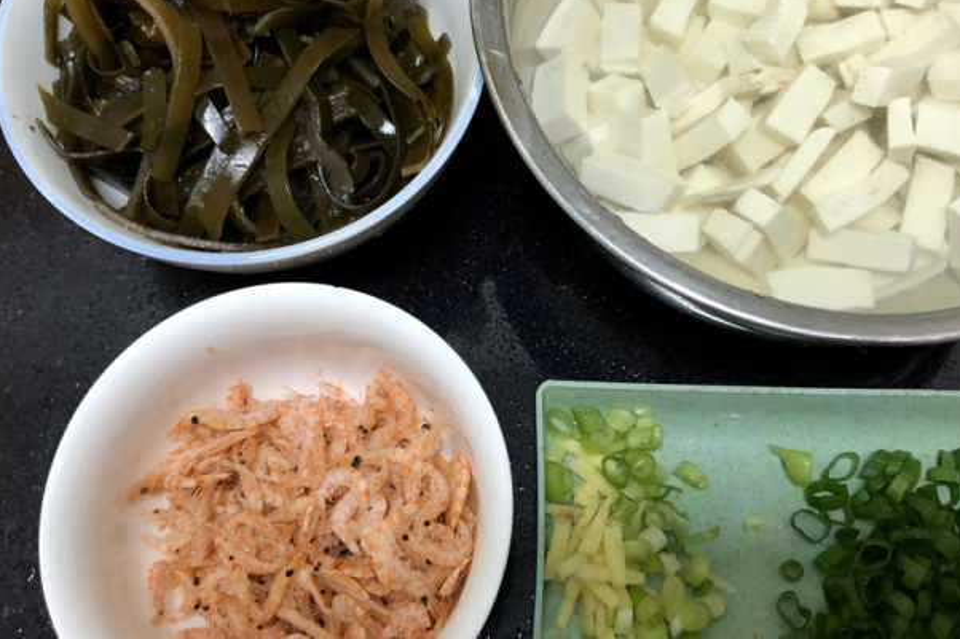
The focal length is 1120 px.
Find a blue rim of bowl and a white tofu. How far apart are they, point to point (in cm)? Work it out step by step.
Blue rim of bowl: pixel (247, 255), depth ~ 31.5 cm
White tofu: pixel (823, 287), depth ~ 32.1 cm
Offset in the image plane ~ 16.4 cm
Depth offset = 32.1 - 31.5 = 0.6 cm
Straight-line distance = sqrt(offset in the image plane**2 + depth offset**2) = sqrt(16.4**2 + 0.6**2) = 16.4 cm
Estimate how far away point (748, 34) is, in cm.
34.0
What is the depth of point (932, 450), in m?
0.36
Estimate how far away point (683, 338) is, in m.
0.37
